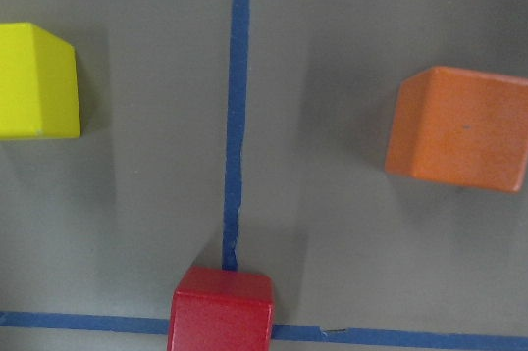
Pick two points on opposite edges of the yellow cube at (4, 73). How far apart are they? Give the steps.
Physical size ≈ 4.9 cm
Opposite edges: (2, 23), (7, 138)
Size in pixels = √((7 − 2)² + (138 − 23)²) = 115 px
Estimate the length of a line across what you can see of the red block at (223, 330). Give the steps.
Physical size ≈ 4.8 cm
Opposite edges: (169, 323), (270, 336)
Size in pixels = √((270 − 169)² + (336 − 323)²) = 102 px
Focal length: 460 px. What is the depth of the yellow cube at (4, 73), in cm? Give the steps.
Depth = focal length × physical size ÷ size in pixels = 460 × 4.9 ÷ 115 = 19.6 cm
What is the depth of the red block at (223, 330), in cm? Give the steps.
Depth = focal length × physical size ÷ size in pixels = 460 × 4.8 ÷ 102 = 21.6 cm
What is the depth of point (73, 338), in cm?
27.7
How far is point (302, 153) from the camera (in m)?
0.249
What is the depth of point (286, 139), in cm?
24.8
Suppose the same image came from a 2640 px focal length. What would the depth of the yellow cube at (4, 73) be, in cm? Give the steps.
Depth = focal length × physical size ÷ size in pixels = 2640 × 4.9 ÷ 115 = 112.5 cm
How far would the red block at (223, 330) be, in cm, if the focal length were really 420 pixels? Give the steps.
Depth = focal length × physical size ÷ size in pixels = 420 × 4.8 ÷ 102 = 19.8 cm
